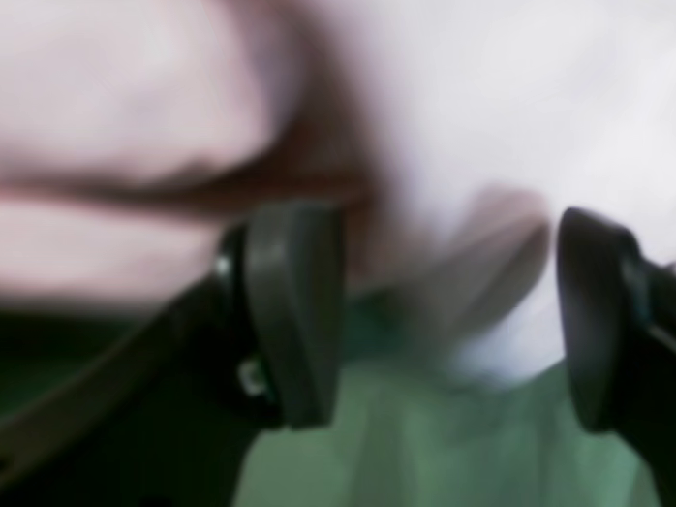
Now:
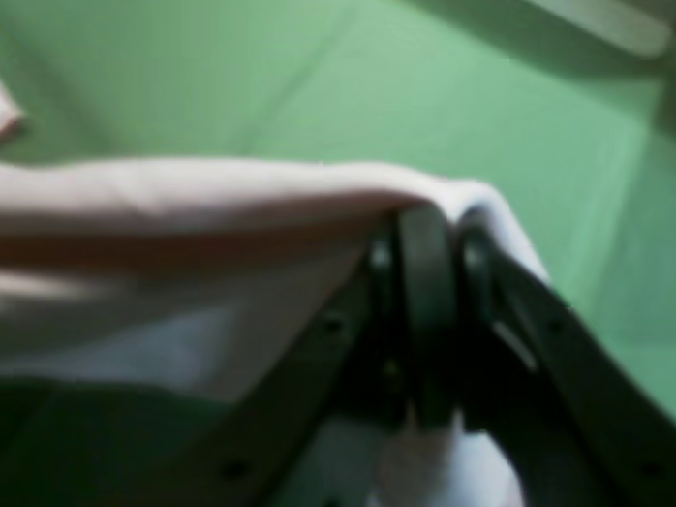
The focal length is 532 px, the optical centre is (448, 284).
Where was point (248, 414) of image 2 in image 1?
on the gripper
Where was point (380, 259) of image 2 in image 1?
on the gripper
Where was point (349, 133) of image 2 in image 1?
out of view
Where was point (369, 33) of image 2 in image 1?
out of view
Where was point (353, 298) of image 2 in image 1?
on the gripper
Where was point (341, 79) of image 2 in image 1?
out of view
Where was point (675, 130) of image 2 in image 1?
out of view
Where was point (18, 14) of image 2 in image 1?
out of view
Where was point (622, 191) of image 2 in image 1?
out of view
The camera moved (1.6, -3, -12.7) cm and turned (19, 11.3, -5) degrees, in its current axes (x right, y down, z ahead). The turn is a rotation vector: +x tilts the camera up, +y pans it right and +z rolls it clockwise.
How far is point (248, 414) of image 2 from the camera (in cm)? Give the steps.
Match in image 1: it moves with the camera, so can't triangulate
Depth by eye ≈ 6.7 cm
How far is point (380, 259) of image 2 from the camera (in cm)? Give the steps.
Match in image 1: it moves with the camera, so can't triangulate
Depth by eye ≈ 10.2 cm
